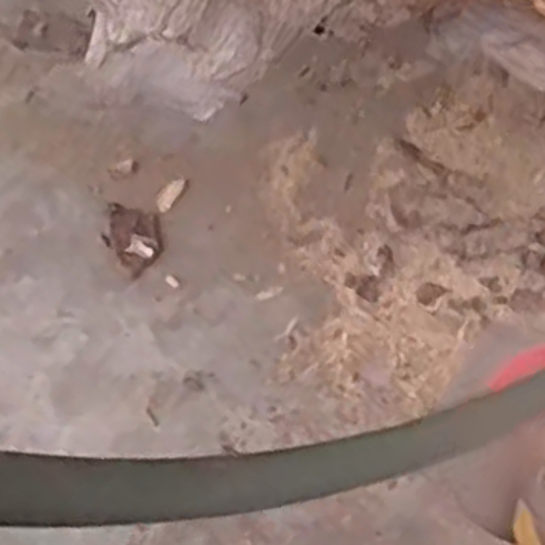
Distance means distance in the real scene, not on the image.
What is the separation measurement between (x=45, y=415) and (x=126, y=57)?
35.3 cm

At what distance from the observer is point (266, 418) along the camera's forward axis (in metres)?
0.745

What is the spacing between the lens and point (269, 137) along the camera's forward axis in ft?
2.824

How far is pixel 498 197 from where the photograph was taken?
2.718 feet

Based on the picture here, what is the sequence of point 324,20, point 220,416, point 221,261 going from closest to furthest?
point 324,20 < point 220,416 < point 221,261

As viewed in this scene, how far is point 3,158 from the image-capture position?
853 mm

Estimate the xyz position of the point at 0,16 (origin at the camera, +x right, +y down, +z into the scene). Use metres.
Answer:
(-0.258, -0.245, 0.929)

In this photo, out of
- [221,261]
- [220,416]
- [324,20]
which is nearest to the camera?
[324,20]

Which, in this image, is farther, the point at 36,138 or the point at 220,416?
the point at 36,138

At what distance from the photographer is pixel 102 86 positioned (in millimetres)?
514

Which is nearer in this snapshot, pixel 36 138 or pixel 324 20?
pixel 324 20

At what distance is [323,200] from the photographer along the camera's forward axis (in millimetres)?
836

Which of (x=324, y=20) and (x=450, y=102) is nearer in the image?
(x=324, y=20)

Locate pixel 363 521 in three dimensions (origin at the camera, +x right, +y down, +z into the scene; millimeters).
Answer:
(66, 180, 703)

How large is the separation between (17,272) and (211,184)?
6.95 inches

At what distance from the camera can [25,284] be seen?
0.801 m

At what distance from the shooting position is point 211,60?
1.637 feet

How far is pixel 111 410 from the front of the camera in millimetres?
751

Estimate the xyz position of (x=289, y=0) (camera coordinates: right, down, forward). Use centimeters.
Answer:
(0.9, -14.1, 49.7)

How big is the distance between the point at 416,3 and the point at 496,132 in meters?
0.397

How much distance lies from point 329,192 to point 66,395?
0.276m

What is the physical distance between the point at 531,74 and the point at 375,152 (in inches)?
13.33

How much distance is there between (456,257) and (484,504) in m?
0.419
